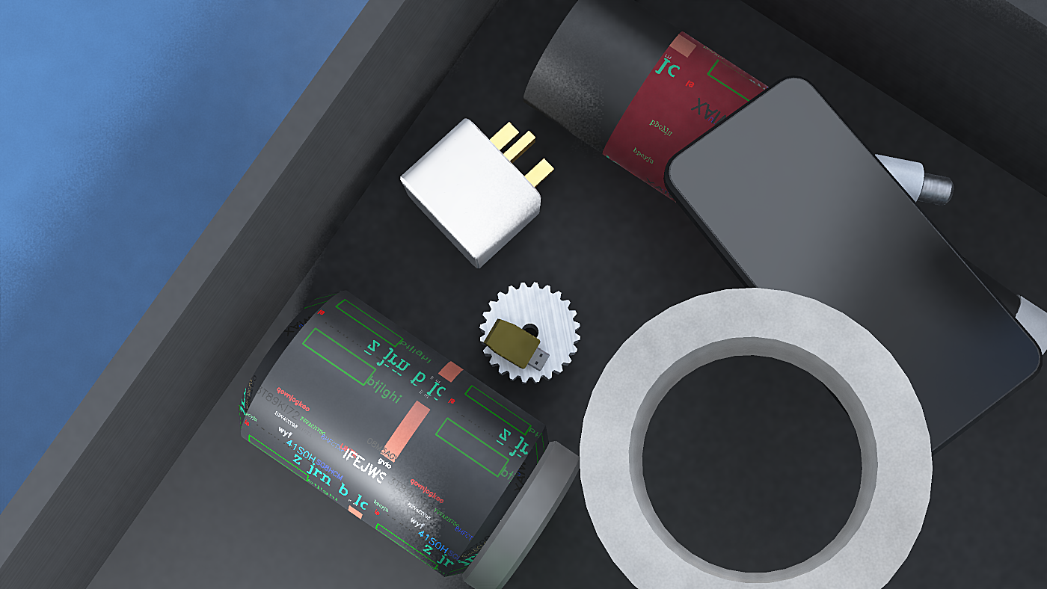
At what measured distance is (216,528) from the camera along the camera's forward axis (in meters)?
0.48

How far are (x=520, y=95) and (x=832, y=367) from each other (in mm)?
212

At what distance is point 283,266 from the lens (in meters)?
0.45

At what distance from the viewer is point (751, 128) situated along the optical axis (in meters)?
0.42

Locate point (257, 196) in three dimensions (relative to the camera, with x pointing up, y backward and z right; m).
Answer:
(0.033, -0.376, -0.089)

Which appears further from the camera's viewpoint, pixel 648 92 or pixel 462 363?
pixel 462 363

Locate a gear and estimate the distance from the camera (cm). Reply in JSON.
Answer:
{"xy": [538, 318], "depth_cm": 46.8}

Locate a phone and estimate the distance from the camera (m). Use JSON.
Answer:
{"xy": [852, 249], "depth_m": 0.406}

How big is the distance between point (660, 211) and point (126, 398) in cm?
23.9

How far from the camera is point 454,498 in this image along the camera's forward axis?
1.347ft

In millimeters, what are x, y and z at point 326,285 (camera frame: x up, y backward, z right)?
(4, -490, -86)

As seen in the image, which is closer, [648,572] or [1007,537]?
[648,572]

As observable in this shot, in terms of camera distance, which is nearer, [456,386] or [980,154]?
[456,386]

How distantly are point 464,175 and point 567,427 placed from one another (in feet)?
0.39

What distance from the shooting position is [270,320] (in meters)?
0.48

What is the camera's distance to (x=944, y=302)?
40.0 cm

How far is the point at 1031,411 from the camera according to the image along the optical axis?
486 mm

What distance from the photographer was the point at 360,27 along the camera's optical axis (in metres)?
0.38

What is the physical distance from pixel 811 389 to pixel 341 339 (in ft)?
0.68
